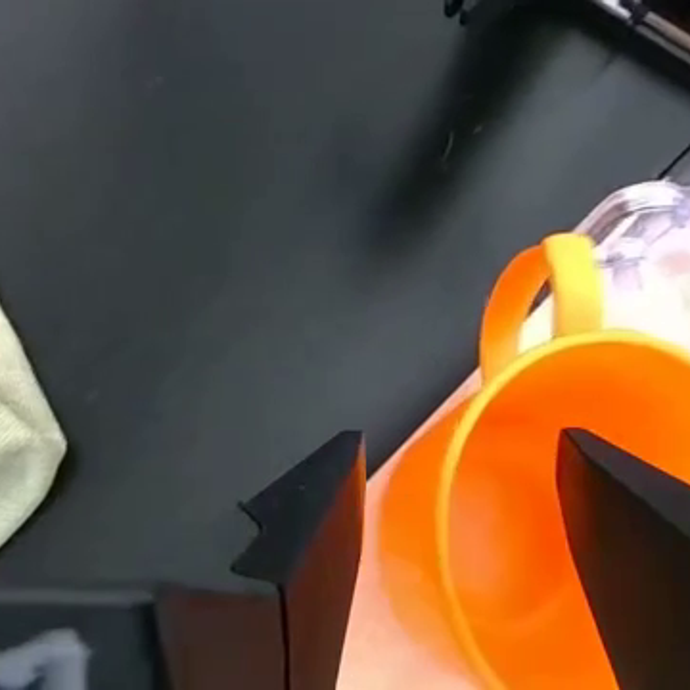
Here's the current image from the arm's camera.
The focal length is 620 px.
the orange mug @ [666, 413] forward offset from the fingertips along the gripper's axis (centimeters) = 4.5
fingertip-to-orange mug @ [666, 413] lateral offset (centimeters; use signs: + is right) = 5.7
